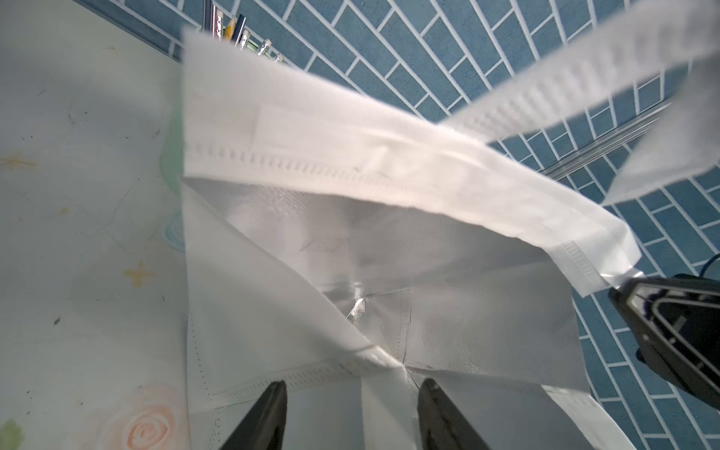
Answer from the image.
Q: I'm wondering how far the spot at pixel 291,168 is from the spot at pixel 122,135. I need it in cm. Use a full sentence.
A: The distance of the spot at pixel 122,135 from the spot at pixel 291,168 is about 35.9 centimetres.
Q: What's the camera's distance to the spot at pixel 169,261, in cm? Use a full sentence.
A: The spot at pixel 169,261 has a depth from the camera of 27.7 centimetres.
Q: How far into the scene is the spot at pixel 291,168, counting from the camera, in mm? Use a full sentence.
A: The distance between the lens and the spot at pixel 291,168 is 64 millimetres.
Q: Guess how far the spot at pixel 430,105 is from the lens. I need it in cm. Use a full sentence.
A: Seen from the camera, the spot at pixel 430,105 lies at a depth of 53.6 centimetres.
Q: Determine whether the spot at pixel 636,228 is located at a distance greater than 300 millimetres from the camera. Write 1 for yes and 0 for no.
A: 1
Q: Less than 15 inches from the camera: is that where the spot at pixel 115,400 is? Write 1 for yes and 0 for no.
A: 1
